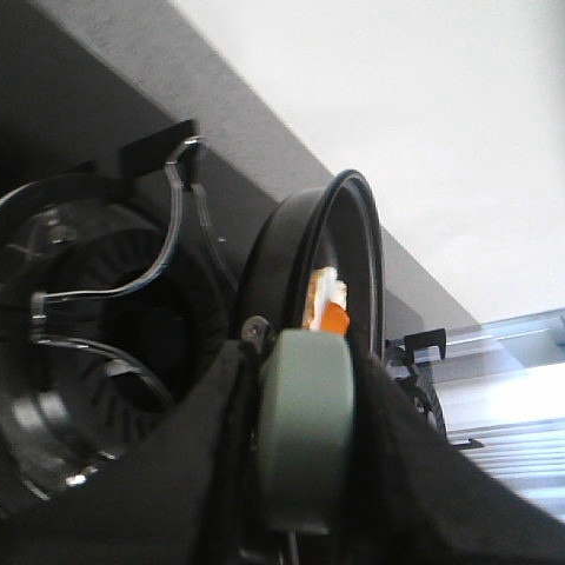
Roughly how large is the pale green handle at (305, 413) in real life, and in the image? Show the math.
Actual size ≈ 3.5 cm
Endpoints: (296, 534), (312, 331)
Size in pixels = √((312 − 296)² + (534 − 331)²) = 204 px
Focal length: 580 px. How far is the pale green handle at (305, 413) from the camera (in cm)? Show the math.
Depth = focal length × actual size / size in pixels = 580 × 3.5 / 204 = 10.0 cm
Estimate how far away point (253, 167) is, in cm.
50.6
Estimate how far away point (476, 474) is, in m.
0.076
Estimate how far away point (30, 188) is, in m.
0.262
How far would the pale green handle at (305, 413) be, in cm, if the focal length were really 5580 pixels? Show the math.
Depth = focal length × actual size / size in pixels = 5580 × 3.5 / 204 = 95.7 cm
